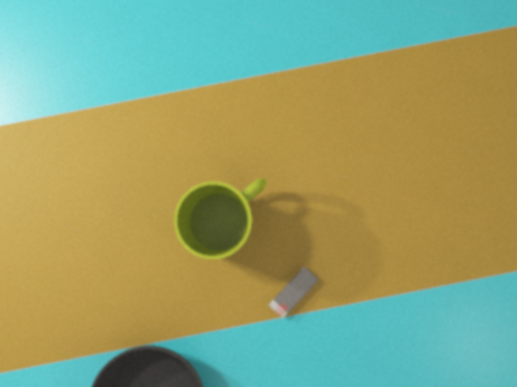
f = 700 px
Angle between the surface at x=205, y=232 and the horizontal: 0 degrees
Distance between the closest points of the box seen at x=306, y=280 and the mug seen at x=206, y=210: 6.6 centimeters
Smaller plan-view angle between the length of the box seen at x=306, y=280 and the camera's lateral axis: 46 degrees
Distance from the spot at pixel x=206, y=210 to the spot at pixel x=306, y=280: 13.3 centimeters
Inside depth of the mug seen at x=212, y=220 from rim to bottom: 9.1 centimeters
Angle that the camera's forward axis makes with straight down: 4 degrees
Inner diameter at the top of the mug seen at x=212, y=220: 7.0 centimeters
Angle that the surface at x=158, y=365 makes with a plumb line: 90 degrees
